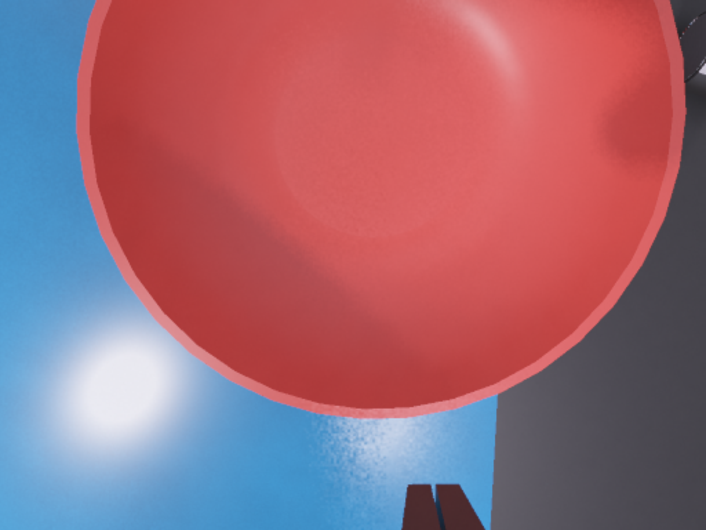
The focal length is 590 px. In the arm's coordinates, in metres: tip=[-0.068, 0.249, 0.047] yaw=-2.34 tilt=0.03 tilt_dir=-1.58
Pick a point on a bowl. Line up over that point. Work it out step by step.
Bowl: at (379, 184)
Going straight down, the gripper lands at: (394, 317)
Offset right in the picture: about -0.002 m
Offset up in the picture: about 0.038 m
Picture right, in the arm's axes = (cos(yaw), sin(yaw)) = (cos(-2.34), sin(-2.34)) = (-0.696, -0.718)
Picture up, in the arm's axes = (-sin(yaw), cos(yaw)) = (0.718, -0.696)
Move = offset right * picture right + offset up * picture up = -0.002 * (-0.696, -0.718) + 0.038 * (0.718, -0.696) = (0.029, -0.025) m
Goal = tip + move = (-0.068, 0.249) + (0.029, -0.025) = (-0.039, 0.224) m
Distance to move = sqrt(0.029^2 + (-0.025)^2) = 0.038 m
Lined up to begin with (within 0.02 m)? 0.038 >= 0.02, so no
